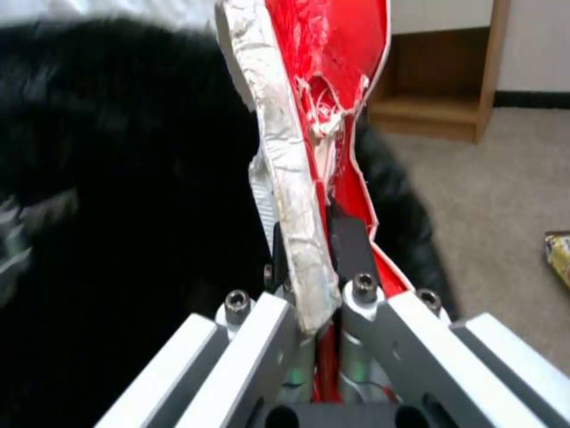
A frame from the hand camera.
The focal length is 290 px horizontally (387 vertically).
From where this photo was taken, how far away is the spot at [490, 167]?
The depth is 32.9in.
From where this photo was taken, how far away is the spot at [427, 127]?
The depth is 40.6in.
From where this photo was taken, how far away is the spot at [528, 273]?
The depth is 21.8in.
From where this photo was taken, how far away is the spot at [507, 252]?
The depth is 23.5in.
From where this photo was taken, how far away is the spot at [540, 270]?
The depth is 21.7in.
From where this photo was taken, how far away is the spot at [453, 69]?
The depth is 44.6in.
